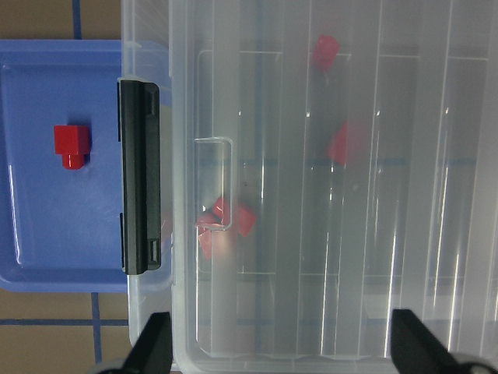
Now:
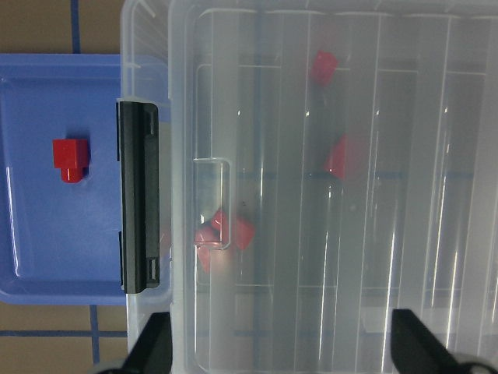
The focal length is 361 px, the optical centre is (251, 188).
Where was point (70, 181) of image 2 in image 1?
[71, 167]
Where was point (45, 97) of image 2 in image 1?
[46, 84]
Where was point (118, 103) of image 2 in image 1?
[119, 82]
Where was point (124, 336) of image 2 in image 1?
[126, 324]
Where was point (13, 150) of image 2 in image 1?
[14, 137]
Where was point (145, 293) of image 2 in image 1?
[147, 276]
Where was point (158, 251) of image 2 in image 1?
[159, 235]
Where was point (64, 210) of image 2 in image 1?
[66, 198]
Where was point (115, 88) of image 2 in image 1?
[116, 74]
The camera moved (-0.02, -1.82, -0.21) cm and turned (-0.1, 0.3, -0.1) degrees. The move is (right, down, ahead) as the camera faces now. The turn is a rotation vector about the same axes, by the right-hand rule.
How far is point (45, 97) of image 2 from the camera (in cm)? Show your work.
Match in image 1: (46, 84)
Lens distortion: small
Without the rotation = (46, 84) rotated by (0.1, -0.3, 0.1) degrees = (44, 83)
Disparity in y = 83 - 97 = -14 px
Pixels from centre = 83 - 188 = -105 px
Depth = (focal length * move down - pixels from centre * move ahead) / disparity = (361 * (-1.82) - (-105) * (-0.21)) / (-14) = (-657.02 - 22.05) / (-14) = -679.07 / (-14) = 48.5 cm
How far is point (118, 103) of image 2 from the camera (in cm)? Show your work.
Match in image 1: (119, 82)
Lens distortion: small
Without the rotation = (119, 82) rotated by (0.1, -0.3, 0.1) degrees = (117, 81)
Disparity in y = 81 - 103 = -22 px
Pixels from centre = 81 - 188 = -107 px
Depth = (focal length * move down - pixels from centre * move ahead) / disparity = (361 * (-1.82) - (-107) * (-0.21)) / (-22) = (-657.02 - 22.47) / (-22) = -679.49 / (-22) = 30.9 cm
